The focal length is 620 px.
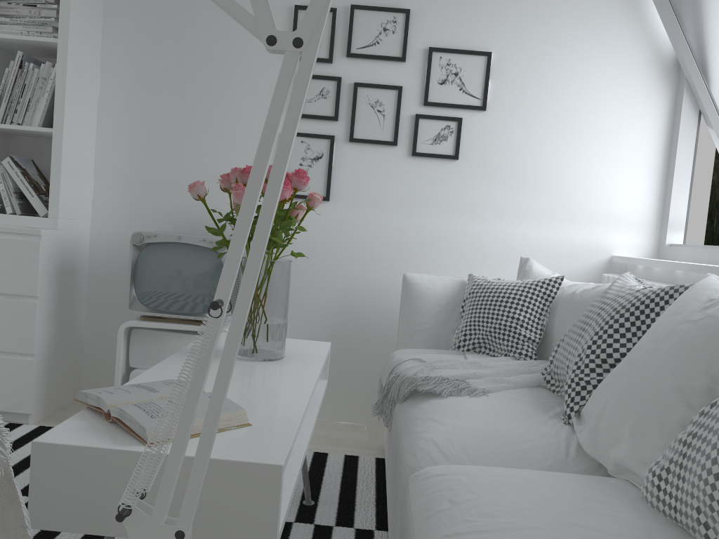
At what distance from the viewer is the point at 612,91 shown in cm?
288

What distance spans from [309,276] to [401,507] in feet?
5.38

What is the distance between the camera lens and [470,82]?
288cm

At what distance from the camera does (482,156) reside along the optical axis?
2.91 meters

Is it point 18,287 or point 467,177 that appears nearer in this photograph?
point 18,287

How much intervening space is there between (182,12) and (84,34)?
17.6 inches

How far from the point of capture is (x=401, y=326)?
2712 millimetres

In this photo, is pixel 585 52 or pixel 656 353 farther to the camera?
pixel 585 52

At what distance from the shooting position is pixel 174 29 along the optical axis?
9.55ft

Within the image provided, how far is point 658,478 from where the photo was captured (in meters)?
1.16

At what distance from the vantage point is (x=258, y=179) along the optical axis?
0.40 m

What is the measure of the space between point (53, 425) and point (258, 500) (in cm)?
191

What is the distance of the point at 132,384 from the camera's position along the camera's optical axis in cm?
141

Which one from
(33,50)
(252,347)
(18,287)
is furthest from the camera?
(33,50)

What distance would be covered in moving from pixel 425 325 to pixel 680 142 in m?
1.44

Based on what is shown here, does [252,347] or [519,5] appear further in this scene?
[519,5]

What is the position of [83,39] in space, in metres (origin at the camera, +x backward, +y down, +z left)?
(-2.75, -1.02, 1.22)

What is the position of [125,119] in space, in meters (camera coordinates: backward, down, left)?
(-2.94, -0.71, 1.11)

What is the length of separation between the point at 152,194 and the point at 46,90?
62 centimetres

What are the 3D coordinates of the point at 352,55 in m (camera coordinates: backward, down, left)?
(-2.88, -0.99, 0.03)

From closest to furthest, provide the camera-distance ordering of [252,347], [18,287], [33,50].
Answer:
1. [252,347]
2. [18,287]
3. [33,50]

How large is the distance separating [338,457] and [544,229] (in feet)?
4.62

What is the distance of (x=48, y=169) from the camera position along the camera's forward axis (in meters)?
2.97
